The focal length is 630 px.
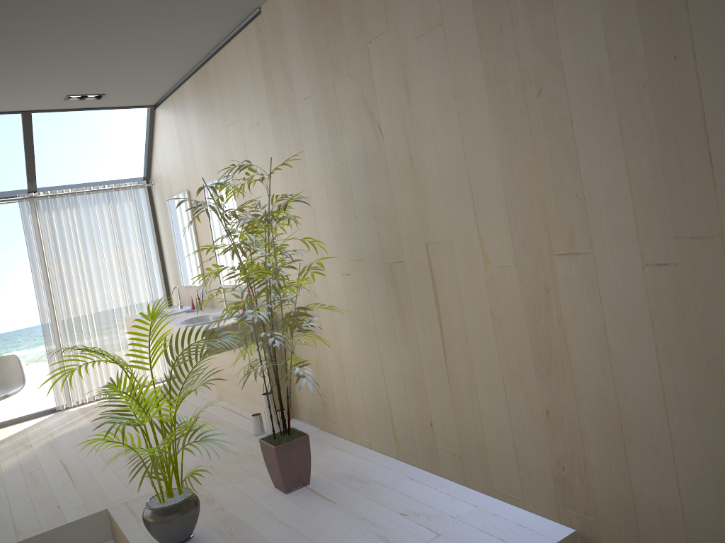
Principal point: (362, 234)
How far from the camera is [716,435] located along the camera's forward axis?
1.91m

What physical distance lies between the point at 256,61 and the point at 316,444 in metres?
2.48

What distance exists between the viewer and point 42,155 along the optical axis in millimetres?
15218

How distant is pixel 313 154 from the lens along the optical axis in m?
3.68

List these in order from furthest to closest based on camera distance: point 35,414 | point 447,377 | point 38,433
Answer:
point 35,414, point 38,433, point 447,377

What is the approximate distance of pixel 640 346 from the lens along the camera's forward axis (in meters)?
2.08

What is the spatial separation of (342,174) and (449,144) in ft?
2.95

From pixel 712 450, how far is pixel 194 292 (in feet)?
15.9

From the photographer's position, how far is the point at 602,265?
7.07 feet

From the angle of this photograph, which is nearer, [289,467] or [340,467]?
[289,467]

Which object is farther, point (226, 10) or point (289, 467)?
point (226, 10)

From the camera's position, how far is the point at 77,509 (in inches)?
138

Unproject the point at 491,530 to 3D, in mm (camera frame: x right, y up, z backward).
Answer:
(523, -1202, -2536)

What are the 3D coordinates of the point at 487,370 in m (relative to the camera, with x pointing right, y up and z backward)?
(0.54, -0.59, -2.72)

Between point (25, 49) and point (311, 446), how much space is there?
10.1ft

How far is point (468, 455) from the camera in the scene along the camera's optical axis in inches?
115

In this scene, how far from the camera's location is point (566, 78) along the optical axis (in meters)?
2.16

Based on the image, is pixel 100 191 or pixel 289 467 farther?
pixel 100 191

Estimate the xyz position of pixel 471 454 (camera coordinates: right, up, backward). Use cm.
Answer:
(51, -102, -290)

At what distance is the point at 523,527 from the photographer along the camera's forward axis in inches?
99.1

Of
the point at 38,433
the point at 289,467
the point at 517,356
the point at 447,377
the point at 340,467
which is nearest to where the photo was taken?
the point at 517,356

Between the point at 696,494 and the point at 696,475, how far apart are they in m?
0.07

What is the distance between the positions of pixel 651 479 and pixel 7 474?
419 cm
